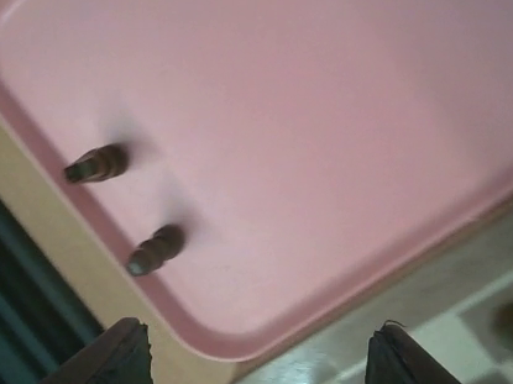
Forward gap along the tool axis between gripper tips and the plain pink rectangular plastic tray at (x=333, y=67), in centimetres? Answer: 14.8 centimetres
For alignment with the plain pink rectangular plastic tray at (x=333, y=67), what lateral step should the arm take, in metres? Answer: Right by 0.030 metres
